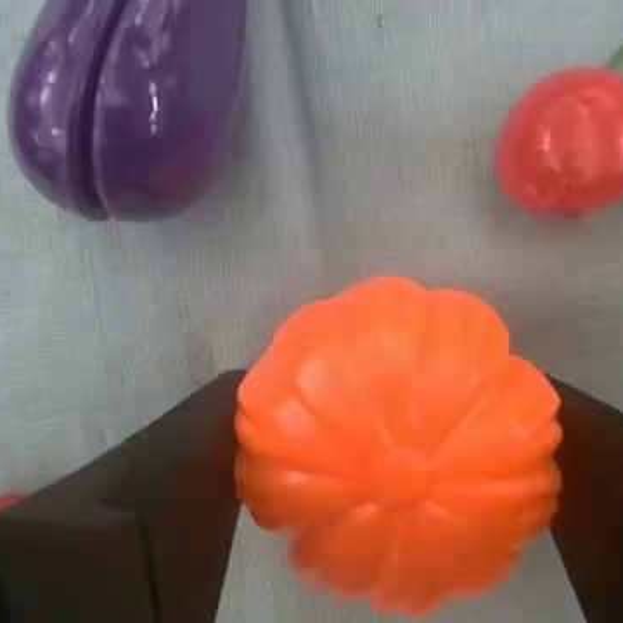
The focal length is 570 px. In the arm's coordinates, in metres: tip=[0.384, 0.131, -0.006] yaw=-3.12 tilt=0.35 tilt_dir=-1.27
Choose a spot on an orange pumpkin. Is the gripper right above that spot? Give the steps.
Orange pumpkin: pixel (393, 440)
Where the gripper would land: (398, 407)
Error right in the picture ~ -0.001 m
Error up in the picture ~ 0.001 m
Picture right, in the arm's axes = (cos(yaw), sin(yaw)) = (cos(-3.12), sin(-3.12)) = (-1.000, -0.022)
Picture up, in the arm's axes = (-sin(yaw), cos(yaw)) = (0.022, -1.000)
Move = error right * picture right + error up * picture up = -0.001 * (-1.000, -0.022) + 0.001 * (0.022, -1.000) = (0.001, -0.001) m
New position = tip + move = (0.384, 0.131) + (0.001, -0.001) = (0.385, 0.130) m
Distance to move = sqrt(0.001**2 + (-0.001)**2) = 0.001 m
Lined up (within 0.02 m)? 0.001 < 0.02, so yes
